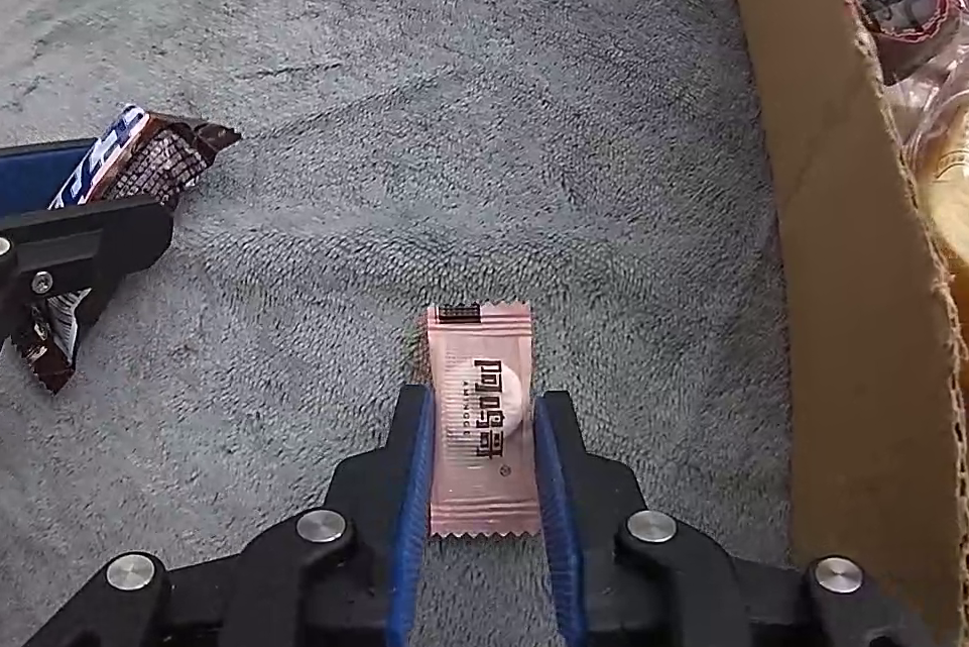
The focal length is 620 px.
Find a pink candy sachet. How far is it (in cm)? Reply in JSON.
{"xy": [481, 347], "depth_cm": 13.1}
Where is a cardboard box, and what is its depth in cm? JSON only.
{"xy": [906, 484], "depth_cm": 7.5}
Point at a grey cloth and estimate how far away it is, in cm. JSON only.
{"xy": [453, 1], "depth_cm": 17.8}
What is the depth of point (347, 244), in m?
0.146
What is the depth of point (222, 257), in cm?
14.5
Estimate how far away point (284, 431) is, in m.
0.129
